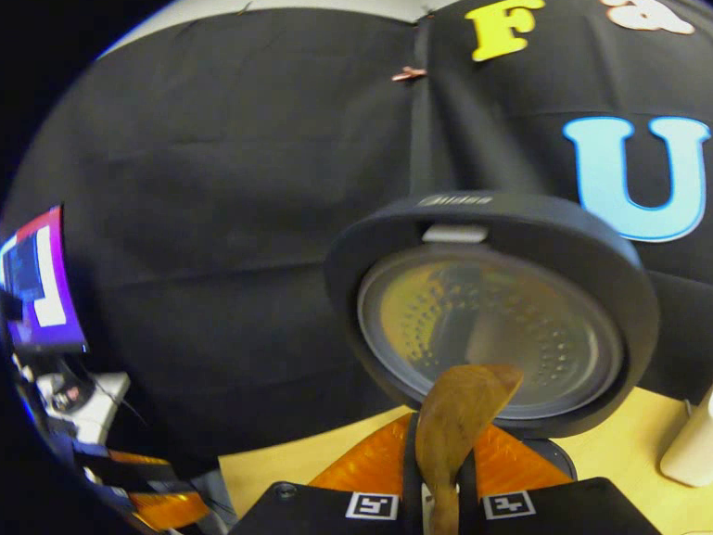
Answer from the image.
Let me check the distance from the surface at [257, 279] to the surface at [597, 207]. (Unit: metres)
About 1.005 m apart.
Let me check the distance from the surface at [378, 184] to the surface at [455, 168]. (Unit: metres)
About 0.292 m apart.
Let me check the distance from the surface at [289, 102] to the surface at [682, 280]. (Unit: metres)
About 1.245 m apart.
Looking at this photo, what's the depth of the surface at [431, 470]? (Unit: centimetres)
Approximately 8.0 cm.
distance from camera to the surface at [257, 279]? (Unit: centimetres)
Estimated at 92.3 cm.
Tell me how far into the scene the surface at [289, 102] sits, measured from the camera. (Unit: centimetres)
Close to 87.1 cm.
